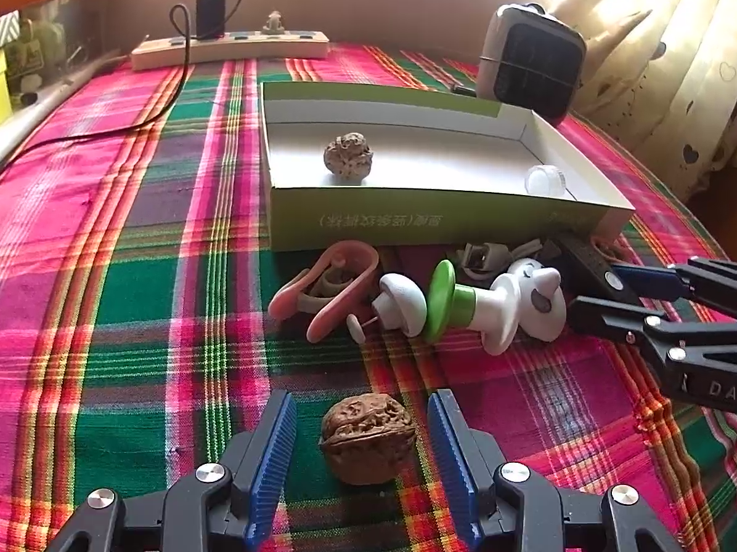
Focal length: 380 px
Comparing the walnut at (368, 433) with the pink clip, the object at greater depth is the pink clip.
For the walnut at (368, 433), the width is 2.8 centimetres.
